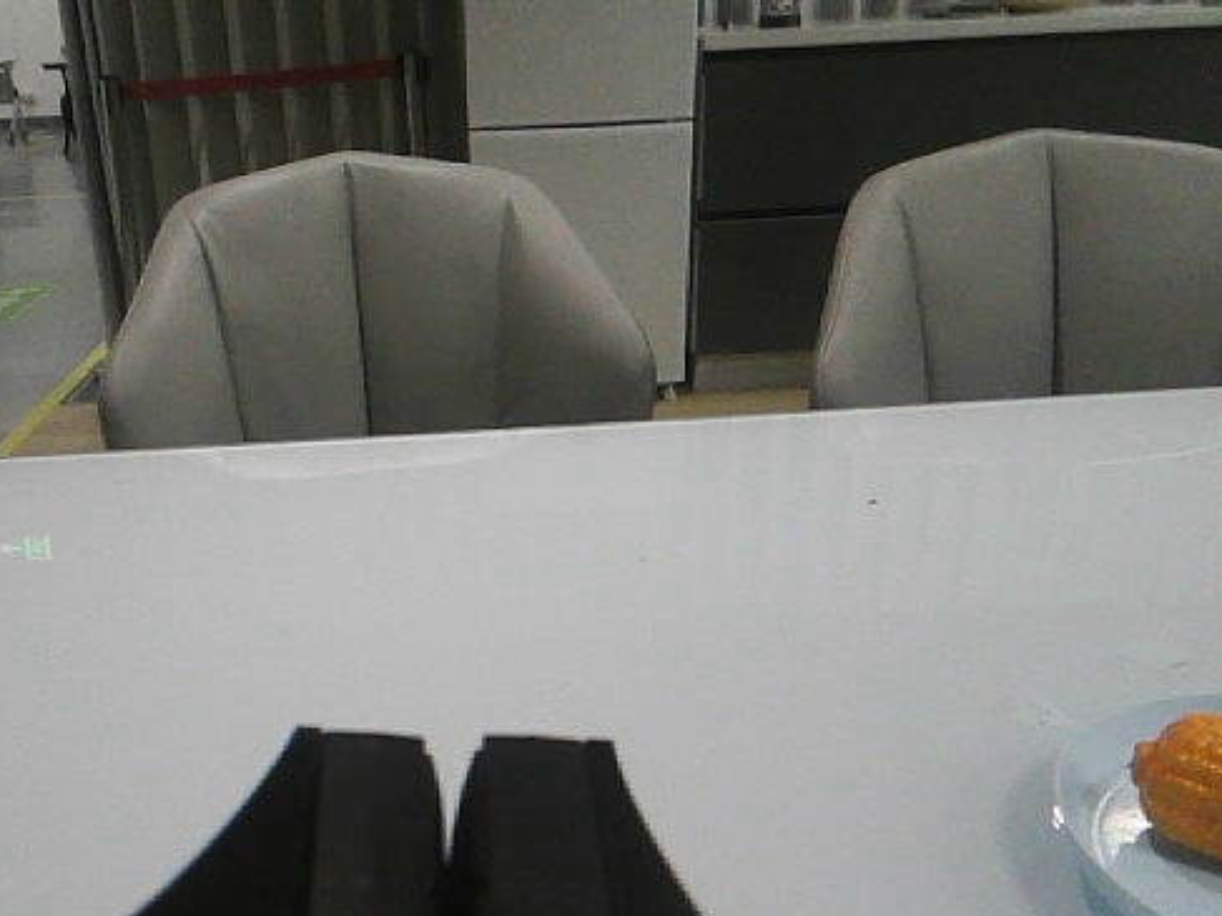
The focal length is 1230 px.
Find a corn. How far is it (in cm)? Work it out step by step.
Position in the image: (1198, 766)
Edges: (1194, 713), (1194, 849)
Apparent size = 849 − 713 = 136 px
Physical size ≈ 4.7 cm
Distance from the camera = focal length × physical size ÷ apparent size = 1230 × 4.7 ÷ 136 = 42.5 cm
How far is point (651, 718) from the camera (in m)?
0.540
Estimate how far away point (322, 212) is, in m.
1.162
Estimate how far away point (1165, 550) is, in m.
0.667
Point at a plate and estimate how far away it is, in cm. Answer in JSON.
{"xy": [1193, 904], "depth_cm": 41.1}
